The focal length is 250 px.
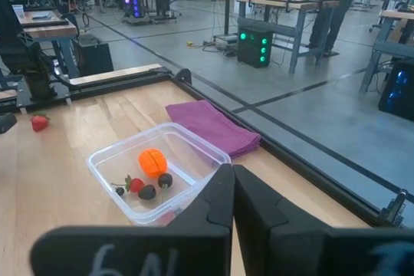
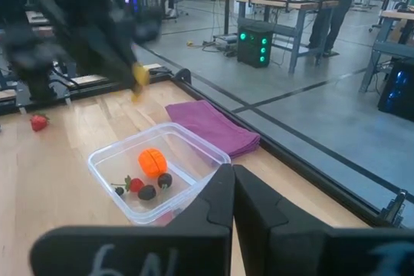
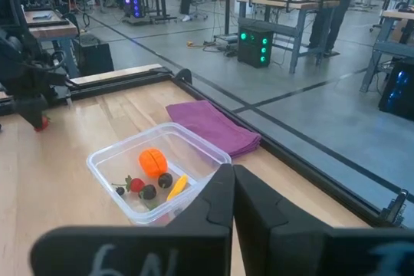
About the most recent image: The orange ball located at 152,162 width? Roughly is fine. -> 4cm
